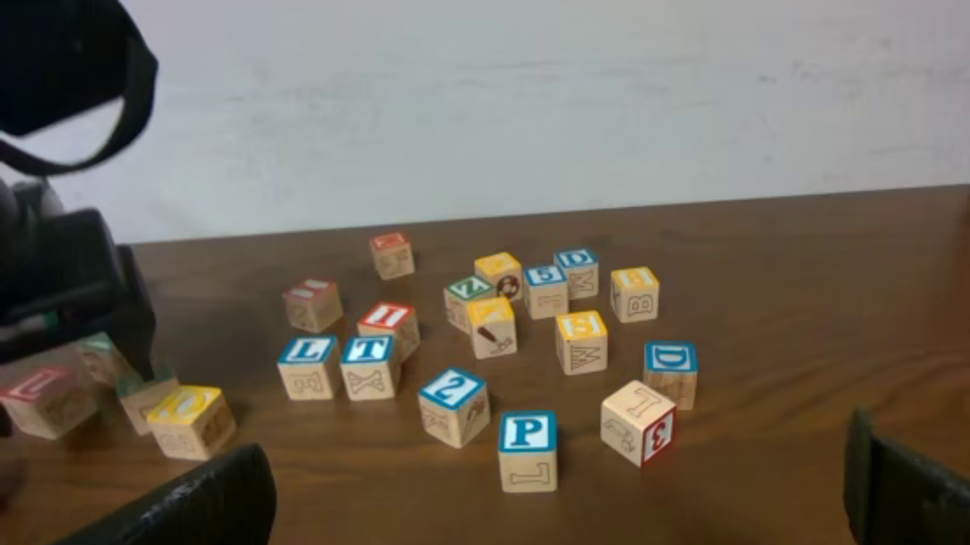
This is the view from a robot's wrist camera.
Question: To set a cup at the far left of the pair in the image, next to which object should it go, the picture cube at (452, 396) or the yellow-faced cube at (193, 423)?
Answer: The yellow-faced cube

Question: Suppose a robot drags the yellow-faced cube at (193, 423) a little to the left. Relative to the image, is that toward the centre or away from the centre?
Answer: Away from the centre

